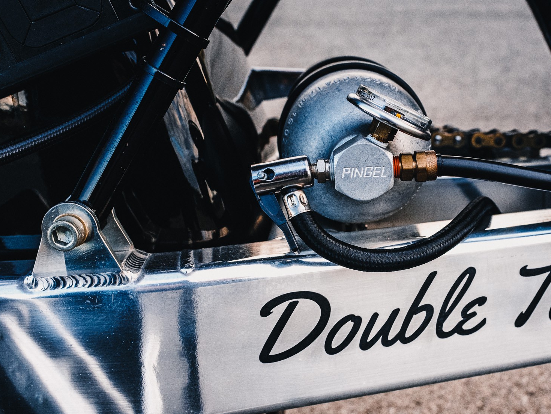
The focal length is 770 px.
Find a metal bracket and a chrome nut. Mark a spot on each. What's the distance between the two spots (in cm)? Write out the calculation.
Metal bracket: at (81, 251), depth ~ 35.6 cm
Chrome nut: at (361, 168), depth ~ 35.8 cm
Offset across the image ~ 13.5 cm
Depth offset = 35.8 - 35.6 = 0.2 cm
Distance = sqrt(offset across the image**2 + depth offset**2) = sqrt(13.5**2 + 0.2**2) = 13.5 cm
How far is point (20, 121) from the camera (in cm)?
37.7
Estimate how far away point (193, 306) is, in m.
0.363
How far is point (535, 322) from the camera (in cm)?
39.9
